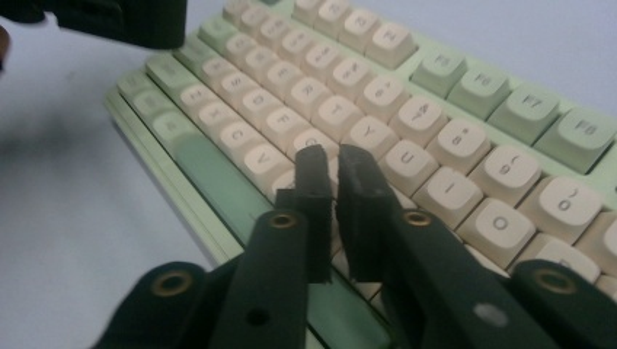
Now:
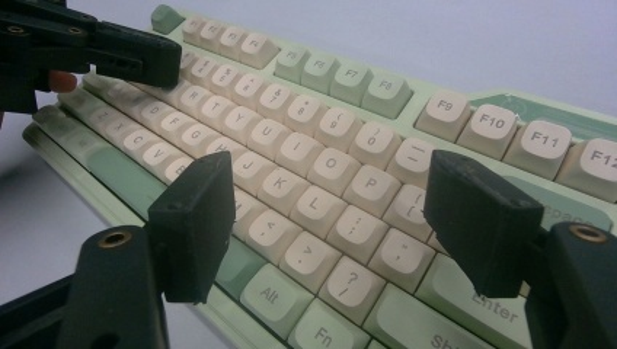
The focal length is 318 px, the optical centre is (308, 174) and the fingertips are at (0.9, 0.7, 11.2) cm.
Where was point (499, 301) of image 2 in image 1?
out of view
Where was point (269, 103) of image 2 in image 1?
[412, 121]
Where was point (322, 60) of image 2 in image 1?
[487, 74]
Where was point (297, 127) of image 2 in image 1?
[448, 160]
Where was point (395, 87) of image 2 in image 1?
[602, 135]
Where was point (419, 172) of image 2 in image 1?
out of view
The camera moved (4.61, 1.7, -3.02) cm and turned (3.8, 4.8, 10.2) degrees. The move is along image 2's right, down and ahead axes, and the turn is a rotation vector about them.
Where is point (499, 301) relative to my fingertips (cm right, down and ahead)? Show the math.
Same point in image 1: out of view, so can't triangulate
Depth ≈ 9.7 cm
Right of the camera = (x − centre x) × depth / focal length = (499 − 308) × 9.7 / 318 = 5.8 cm
Down from the camera = (y − centre y) × depth / focal length = (301 − 174) × 9.7 / 318 = 3.9 cm
From the fingertips = (right, down, depth) − fingertips = (5.8, 3.9, 9.7) − (0.9, 0.7, 11.2) = (4.9, 3.2, -1.5) cm
Would the fingertips close on that exact spot? no
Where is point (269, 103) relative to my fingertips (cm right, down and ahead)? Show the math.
Same point in image 1: (412, 121)
Lens distortion: small
Without the rotation = (412, 121) rotated by (-3.8, -4.8, -10.2) degrees = (374, 129)
Shift in x = 374 − 269 = 105 px
Pixels from centre = 374 − 308 = 66 px
Depth = (focal length × move right − pixels from centre × move ahead) / shift = (318 × 4.61 − 66 × (-3.02)) / 105 = (1465.98 − (-199.32)) / 105 = 1665.3 / 105 = 15.9 cm
Right of the camera = (x − centre x) × depth / focal length = (269 − 308) × 15.9 / 318 = -2.0 cm
Down from the camera = (y − centre y) × depth / focal length = (103 − 174) × 15.9 / 318 = -3.6 cm
From the fingertips = (right, down, depth) − fingertips = (-2.0, -3.6, 15.9) − (0.9, 0.7, 11.2) = (-2.9, -4.3, 4.7) cm
Would the fingertips close on that exact spot? no
